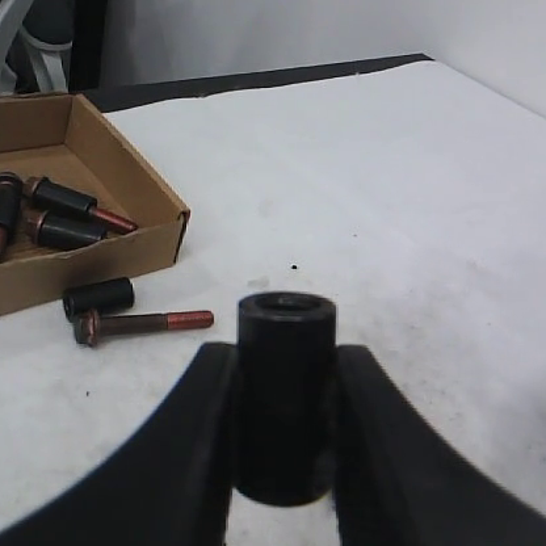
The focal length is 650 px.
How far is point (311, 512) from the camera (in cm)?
28.8
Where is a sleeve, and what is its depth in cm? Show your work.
Pixel: (99, 298)
Edges: (63, 306), (132, 292)
Apparent size = sqrt((132 - 63)**2 + (306 - 292)**2) = 70 px
Physical size ~ 3.6 cm
Distance from the camera = focal length * physical size / apparent size = 650 * 3.6 / 70 = 33.4 cm
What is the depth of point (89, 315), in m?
0.33
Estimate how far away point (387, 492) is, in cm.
7.2
